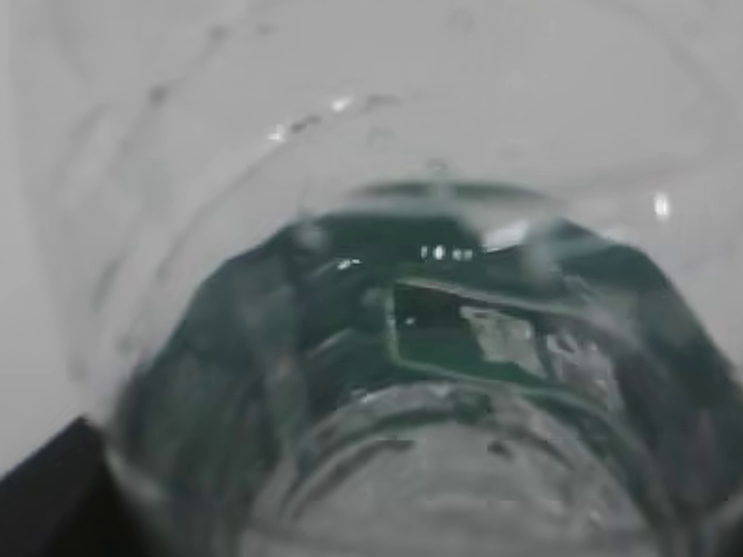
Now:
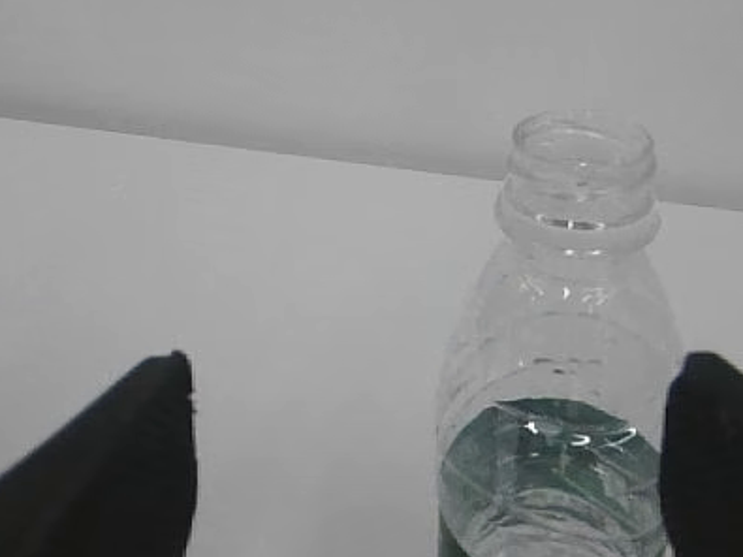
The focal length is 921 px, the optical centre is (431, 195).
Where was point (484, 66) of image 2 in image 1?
out of view
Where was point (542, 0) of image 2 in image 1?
out of view
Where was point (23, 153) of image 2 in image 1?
out of view
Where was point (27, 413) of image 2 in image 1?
out of view
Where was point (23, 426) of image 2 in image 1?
out of view
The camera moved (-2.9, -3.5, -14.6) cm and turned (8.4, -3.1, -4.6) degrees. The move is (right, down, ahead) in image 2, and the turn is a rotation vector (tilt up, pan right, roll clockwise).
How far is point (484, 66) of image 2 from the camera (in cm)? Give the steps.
In image 1: out of view, so can't triangulate
Depth by eye ~ 51.3 cm
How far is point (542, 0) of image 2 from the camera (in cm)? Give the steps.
In image 1: out of view, so can't triangulate
Depth by eye ~ 48.6 cm
